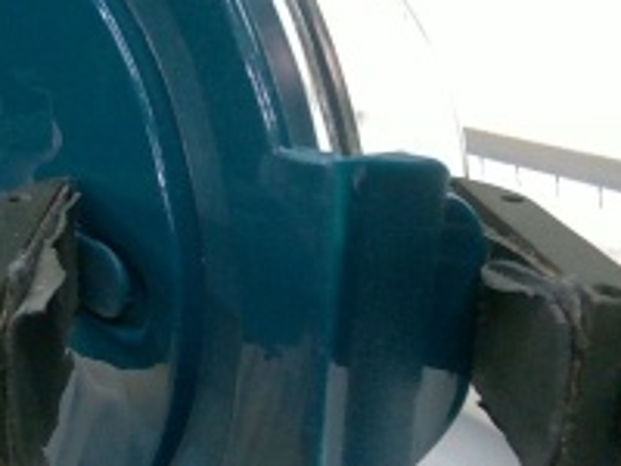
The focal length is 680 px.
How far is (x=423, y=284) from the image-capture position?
69 millimetres

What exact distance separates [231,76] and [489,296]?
38 mm

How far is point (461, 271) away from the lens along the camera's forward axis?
0.269 feet

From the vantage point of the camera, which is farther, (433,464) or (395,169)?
(433,464)

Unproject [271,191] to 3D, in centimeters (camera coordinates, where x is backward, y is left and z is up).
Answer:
(-6.7, 0.4, 0.4)

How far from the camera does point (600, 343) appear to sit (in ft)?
0.23

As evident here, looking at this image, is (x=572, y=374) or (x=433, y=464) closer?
(x=572, y=374)

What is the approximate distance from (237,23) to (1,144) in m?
0.07

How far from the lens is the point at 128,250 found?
0.279 ft

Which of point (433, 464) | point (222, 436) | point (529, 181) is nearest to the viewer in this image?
point (222, 436)

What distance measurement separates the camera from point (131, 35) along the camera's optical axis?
3.08 inches

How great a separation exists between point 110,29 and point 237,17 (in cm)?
2.1

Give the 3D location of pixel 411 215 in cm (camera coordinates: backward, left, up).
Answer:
(-6.5, -0.9, 0.2)

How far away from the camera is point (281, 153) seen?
6.5 cm

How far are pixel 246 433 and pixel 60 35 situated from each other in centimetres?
5.8

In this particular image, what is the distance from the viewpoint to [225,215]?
2.88 inches

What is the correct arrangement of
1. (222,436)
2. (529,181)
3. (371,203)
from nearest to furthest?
(371,203)
(222,436)
(529,181)

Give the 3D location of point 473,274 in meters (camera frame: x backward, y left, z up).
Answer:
(-0.083, -0.018, -0.005)

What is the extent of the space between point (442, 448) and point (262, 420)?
1.038 feet

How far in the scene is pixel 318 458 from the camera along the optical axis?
0.226 ft

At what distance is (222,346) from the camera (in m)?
0.08
